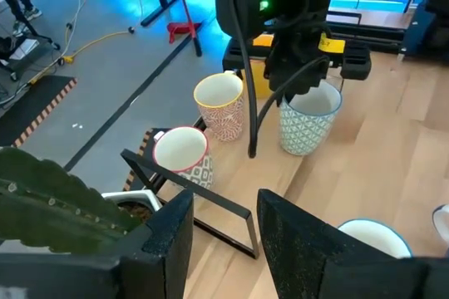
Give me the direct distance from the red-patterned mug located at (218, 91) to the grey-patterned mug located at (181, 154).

Around 14.2 cm.

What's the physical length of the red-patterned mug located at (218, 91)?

Around 12.3 cm.

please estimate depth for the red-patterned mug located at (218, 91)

Around 48.5 cm.

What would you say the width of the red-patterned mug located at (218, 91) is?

Around 7.7 cm.

